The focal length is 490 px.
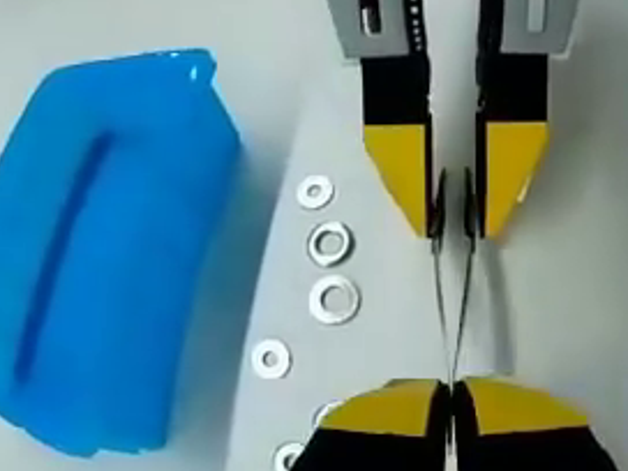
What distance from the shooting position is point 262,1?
29.7 cm

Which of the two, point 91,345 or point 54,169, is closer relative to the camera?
point 91,345

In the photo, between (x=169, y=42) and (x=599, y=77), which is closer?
(x=599, y=77)

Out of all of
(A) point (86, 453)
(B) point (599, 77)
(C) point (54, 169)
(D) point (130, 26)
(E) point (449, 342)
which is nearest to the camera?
(A) point (86, 453)

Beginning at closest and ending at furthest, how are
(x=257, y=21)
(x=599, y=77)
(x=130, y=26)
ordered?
(x=599, y=77), (x=257, y=21), (x=130, y=26)

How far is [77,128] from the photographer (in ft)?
0.85

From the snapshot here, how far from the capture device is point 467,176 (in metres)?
0.19

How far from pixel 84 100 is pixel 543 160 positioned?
0.24 meters

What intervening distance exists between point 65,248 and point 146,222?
5.6 cm

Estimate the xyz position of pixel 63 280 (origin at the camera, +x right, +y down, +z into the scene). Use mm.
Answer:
(-134, 28, 234)

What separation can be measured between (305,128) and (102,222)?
0.12 meters

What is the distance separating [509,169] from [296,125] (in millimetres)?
116

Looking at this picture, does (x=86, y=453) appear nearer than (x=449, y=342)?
Yes

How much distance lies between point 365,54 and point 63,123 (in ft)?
0.63

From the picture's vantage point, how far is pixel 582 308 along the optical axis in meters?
0.16

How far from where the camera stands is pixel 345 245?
19.7 cm

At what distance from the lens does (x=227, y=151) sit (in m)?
0.23

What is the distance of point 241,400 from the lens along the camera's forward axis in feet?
0.60

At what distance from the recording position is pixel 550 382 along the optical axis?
0.15m

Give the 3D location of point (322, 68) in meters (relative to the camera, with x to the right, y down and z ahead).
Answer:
(0.002, -0.088, 0.249)

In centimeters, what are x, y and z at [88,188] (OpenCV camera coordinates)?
(-13.0, -2.1, 25.8)

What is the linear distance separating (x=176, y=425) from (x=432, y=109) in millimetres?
180

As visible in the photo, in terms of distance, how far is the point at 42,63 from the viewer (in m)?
0.36
